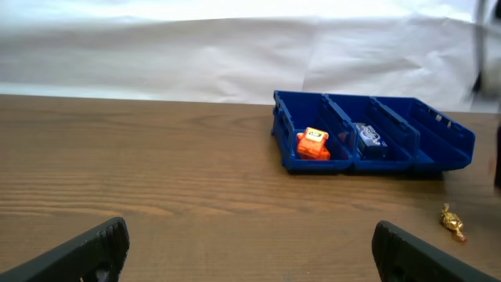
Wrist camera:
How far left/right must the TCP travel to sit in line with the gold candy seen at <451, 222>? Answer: Roughly 25.3 cm to the right.
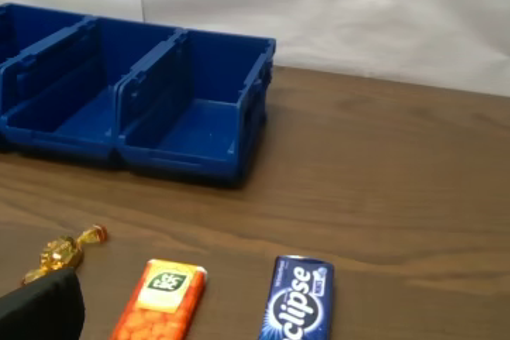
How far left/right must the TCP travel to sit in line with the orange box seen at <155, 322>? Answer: Roughly 8.8 cm to the left.
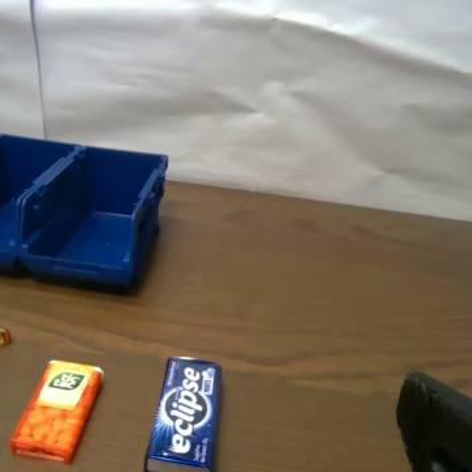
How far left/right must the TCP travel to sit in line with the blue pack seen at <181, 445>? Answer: Roughly 1.1 cm to the left.
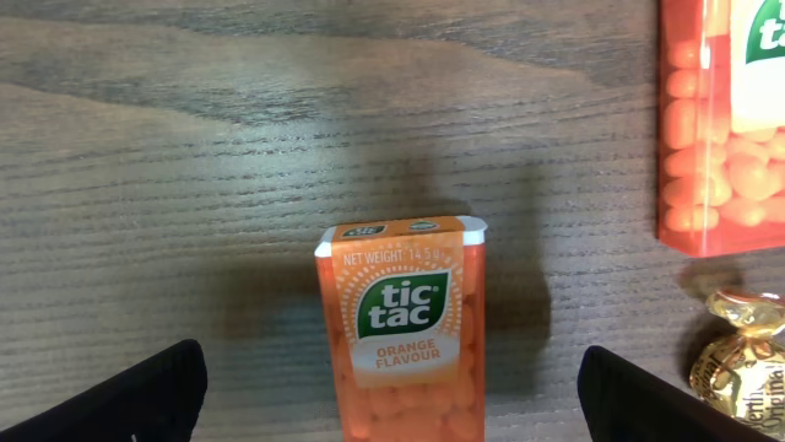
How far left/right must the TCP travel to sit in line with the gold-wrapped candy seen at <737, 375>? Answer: Roughly 9.1 cm to the right.
